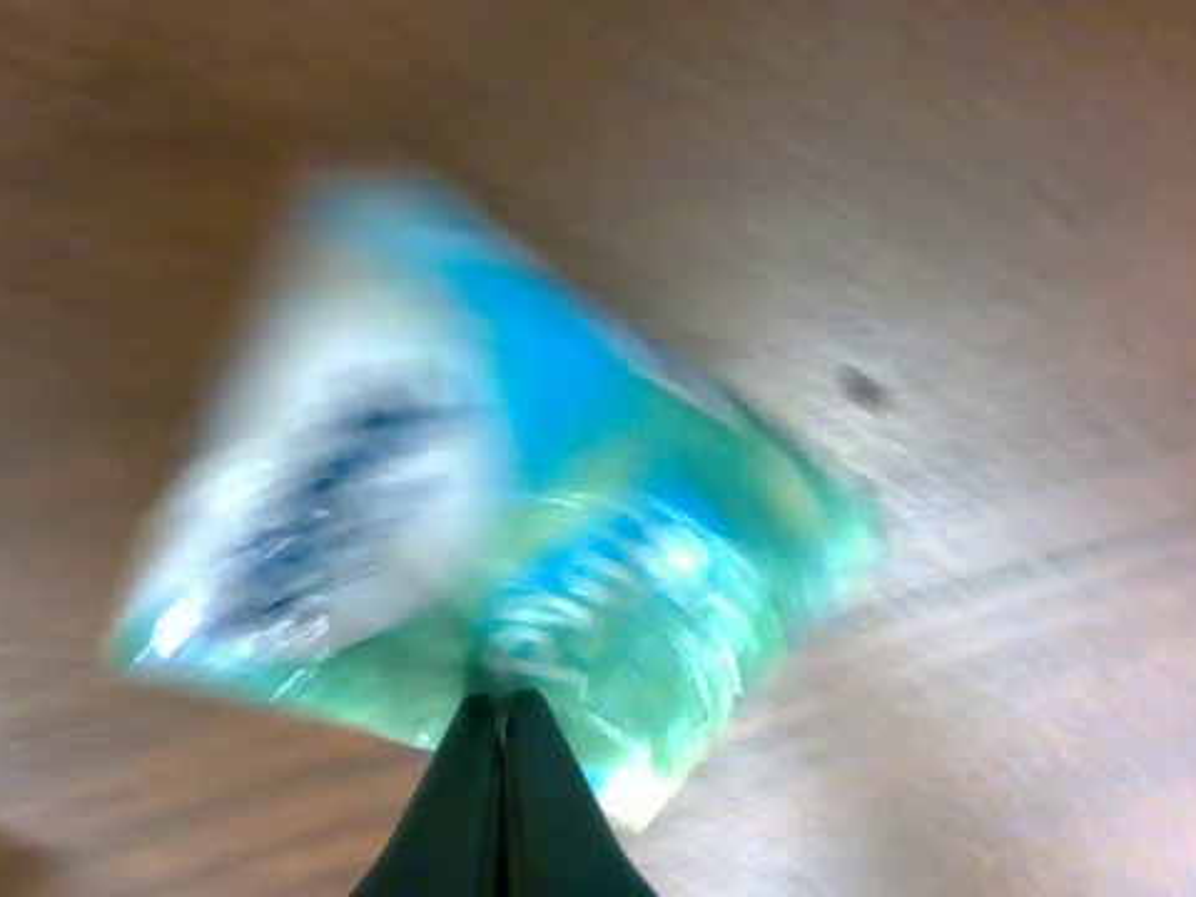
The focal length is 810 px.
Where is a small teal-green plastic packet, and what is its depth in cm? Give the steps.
Location: (489, 509)
Endpoints: (416, 743), (612, 323)
Apparent span = sqrt((612 - 416)**2 + (743 - 323)**2) = 463 px
Real span ~ 6.2 cm
Depth = focal length * real span / apparent span = 810 * 6.2 / 463 = 10.8 cm
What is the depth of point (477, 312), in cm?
9.9
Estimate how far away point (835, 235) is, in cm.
11.5
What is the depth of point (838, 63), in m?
0.105
